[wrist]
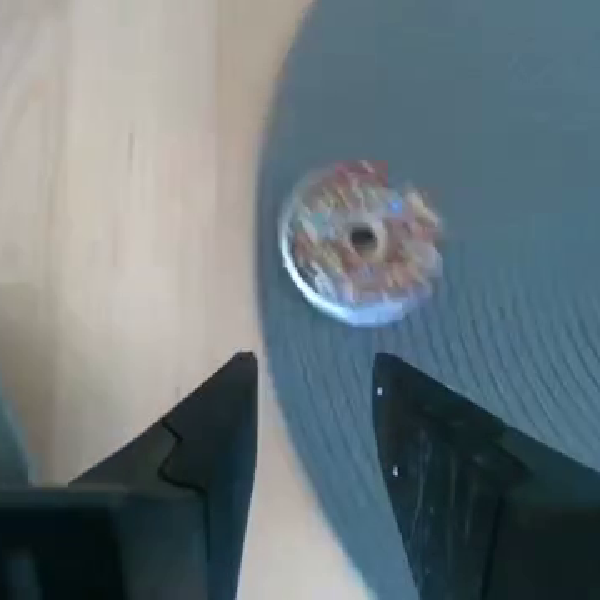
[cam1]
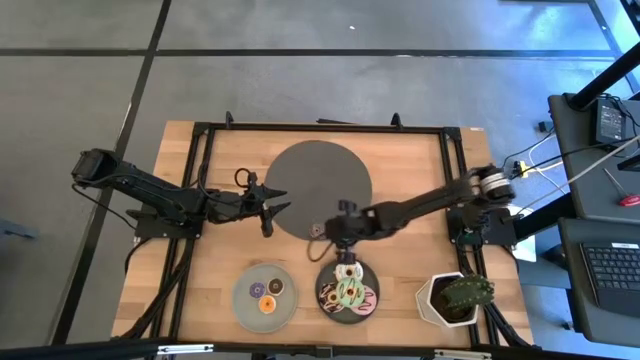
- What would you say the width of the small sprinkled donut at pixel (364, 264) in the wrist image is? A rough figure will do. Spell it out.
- five centimetres
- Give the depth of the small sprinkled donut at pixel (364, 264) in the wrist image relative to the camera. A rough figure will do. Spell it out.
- seventeen centimetres
